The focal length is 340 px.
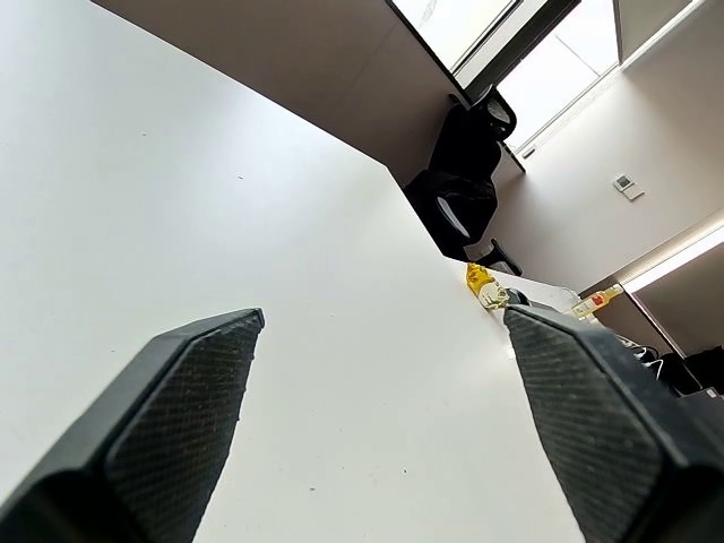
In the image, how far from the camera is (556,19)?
144.7 centimetres

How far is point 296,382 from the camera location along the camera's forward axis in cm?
23.0

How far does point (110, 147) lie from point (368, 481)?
0.937 feet

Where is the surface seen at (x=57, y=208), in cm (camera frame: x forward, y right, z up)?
(18.6, -17.2, 4.7)

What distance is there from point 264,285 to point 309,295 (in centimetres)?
4.3

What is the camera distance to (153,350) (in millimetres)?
66

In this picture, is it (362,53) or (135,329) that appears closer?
(135,329)

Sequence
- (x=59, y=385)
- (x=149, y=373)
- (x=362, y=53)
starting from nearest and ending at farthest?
1. (x=149, y=373)
2. (x=59, y=385)
3. (x=362, y=53)

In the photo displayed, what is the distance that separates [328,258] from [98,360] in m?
0.217

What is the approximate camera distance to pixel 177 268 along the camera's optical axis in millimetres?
218

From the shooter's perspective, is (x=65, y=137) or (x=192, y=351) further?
(x=65, y=137)

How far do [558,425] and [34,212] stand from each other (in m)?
0.249

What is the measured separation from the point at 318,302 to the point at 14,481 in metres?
0.204

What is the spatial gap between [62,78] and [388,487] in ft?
1.202

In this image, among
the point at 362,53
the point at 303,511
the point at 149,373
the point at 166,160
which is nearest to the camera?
the point at 149,373

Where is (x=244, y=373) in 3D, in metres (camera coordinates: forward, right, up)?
(0.091, -0.034, -0.021)

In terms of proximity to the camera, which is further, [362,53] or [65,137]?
[362,53]

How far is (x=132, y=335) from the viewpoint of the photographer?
0.176 meters

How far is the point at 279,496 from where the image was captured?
0.589 feet

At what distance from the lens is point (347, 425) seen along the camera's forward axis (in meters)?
0.240

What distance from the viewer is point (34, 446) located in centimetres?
12.7

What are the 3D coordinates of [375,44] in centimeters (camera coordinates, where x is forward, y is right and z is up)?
(109.1, 0.2, 79.1)

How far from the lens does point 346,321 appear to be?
0.309 meters
